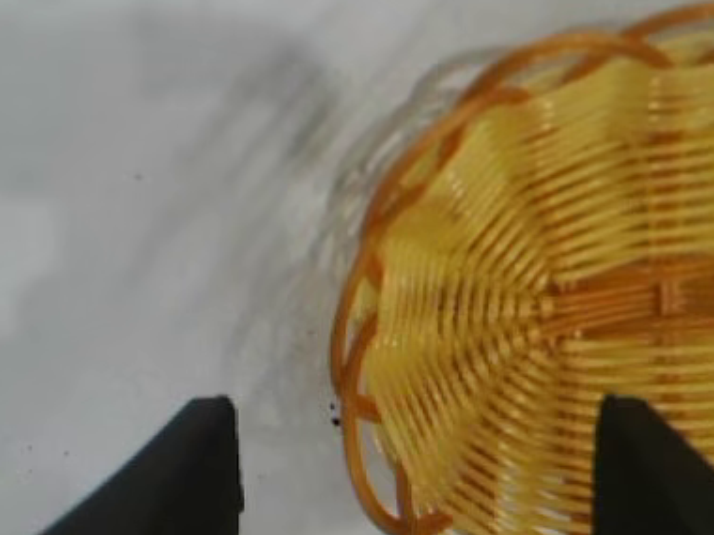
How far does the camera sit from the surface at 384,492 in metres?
0.224 m.
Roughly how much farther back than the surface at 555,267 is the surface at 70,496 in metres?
0.030 m.
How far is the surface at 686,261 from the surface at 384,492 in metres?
0.086 m.
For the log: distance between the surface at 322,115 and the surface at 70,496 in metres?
0.104 m.
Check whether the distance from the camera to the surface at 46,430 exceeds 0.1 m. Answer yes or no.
Yes.
